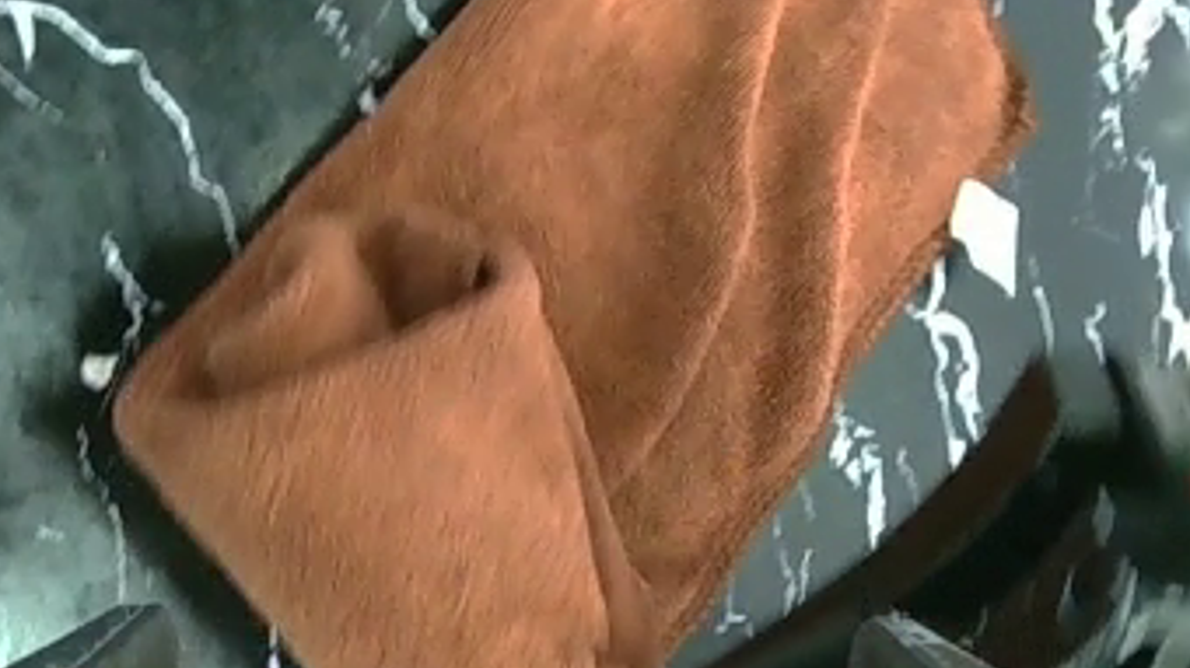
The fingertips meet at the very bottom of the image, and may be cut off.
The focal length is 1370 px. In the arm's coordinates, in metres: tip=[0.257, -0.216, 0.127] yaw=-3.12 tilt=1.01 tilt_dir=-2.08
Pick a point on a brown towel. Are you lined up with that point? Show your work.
Brown towel: pixel (481, 417)
Spot straight below the gripper: (98, 549)
Error right in the image ≈ 0.038 m
Error up in the image ≈ 0.024 m
Image right, in the arm's axes = (cos(yaw), sin(yaw)) = (cos(-3.12), sin(-3.12)) = (-1.000, -0.022)
Image up, in the arm's axes = (-sin(yaw), cos(yaw)) = (0.022, -1.000)
Move = error right × image right + error up × image up = 0.038 × (-1.000, -0.022) + 0.024 × (0.022, -1.000) = (-0.037, -0.025) m
New position = tip + move = (0.257, -0.216) + (-0.037, -0.025) = (0.220, -0.241) m
Distance to move = √((-0.037)² + (-0.025)²) = 0.045 m
Lined up (within 0.02 m)? 0.045 ≥ 0.02, so no
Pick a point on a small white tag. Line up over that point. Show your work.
Small white tag: pixel (988, 225)
Spot straight below the gripper: (98, 549)
Error right in the image ≈ 0.267 m
Error up in the image ≈ 0.080 m
Image right, in the arm's axes = (cos(yaw), sin(yaw)) = (cos(-3.12), sin(-3.12)) = (-1.000, -0.022)
Image up, in the arm's axes = (-sin(yaw), cos(yaw)) = (0.022, -1.000)
Move = error right × image right + error up × image up = 0.267 × (-1.000, -0.022) + 0.080 × (0.022, -1.000) = (-0.265, -0.086) m
New position = tip + move = (0.257, -0.216) + (-0.265, -0.086) = (-0.008, -0.302) m
Distance to move = √((-0.265)² + (-0.086)²) = 0.279 m
Lined up to begin with (within 0.02 m)? 0.279 ≥ 0.02, so no
